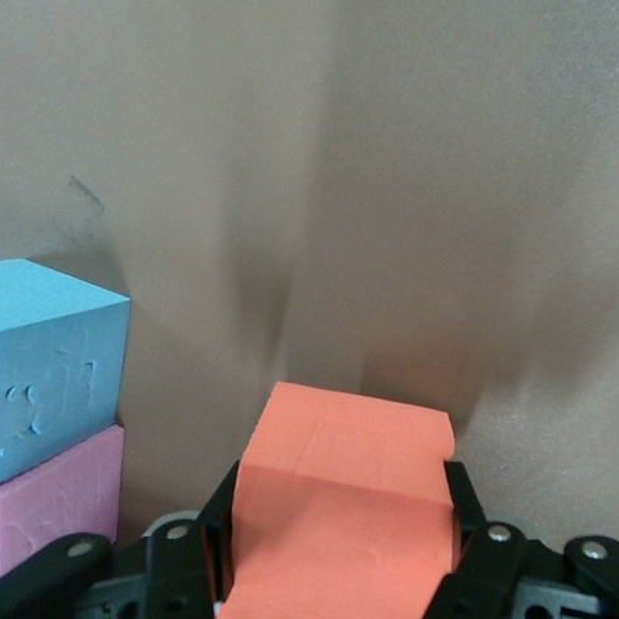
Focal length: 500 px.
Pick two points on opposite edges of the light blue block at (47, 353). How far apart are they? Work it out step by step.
Real size ~ 8.0 cm
Edges: (47, 267), (47, 459)
Size in pixels = 459 - 267 = 192 px
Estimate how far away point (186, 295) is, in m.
0.202
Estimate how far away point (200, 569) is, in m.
0.094
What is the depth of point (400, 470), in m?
0.130
